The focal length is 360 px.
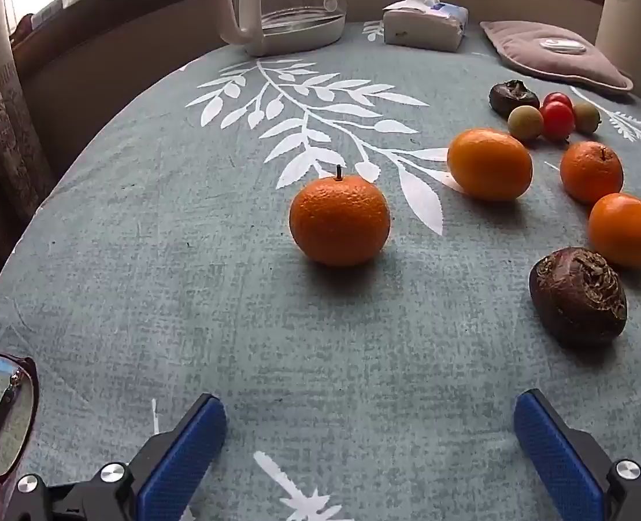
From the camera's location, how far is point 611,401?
89mm

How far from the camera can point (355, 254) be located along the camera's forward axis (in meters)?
0.137

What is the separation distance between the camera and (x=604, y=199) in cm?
13.0

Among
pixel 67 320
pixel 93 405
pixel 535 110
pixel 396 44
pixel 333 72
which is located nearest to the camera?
pixel 93 405

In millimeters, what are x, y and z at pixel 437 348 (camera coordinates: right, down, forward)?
(41, 31, 117)

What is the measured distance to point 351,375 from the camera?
0.116 metres

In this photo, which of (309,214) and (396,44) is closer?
(309,214)

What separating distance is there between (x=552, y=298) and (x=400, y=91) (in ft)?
0.746

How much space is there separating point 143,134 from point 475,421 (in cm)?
31.5

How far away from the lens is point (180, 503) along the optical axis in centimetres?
7.3

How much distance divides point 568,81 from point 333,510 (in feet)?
1.428

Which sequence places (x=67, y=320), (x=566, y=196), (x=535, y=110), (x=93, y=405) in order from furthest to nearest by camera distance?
1. (x=535, y=110)
2. (x=566, y=196)
3. (x=67, y=320)
4. (x=93, y=405)

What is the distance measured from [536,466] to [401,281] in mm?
86

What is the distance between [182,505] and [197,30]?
2.441ft

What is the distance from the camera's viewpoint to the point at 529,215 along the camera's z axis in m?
0.160

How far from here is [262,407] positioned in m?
0.111

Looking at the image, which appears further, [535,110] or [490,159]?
[535,110]

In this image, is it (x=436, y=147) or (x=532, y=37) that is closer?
(x=436, y=147)

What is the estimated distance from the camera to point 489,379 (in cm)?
10.7

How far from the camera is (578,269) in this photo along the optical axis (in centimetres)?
10.4

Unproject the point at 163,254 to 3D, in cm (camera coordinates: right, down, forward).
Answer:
(-7.9, -0.4, 16.7)

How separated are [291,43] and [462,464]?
470 millimetres

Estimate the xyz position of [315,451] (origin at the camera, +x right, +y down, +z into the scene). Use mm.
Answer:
(-3, 59, 100)
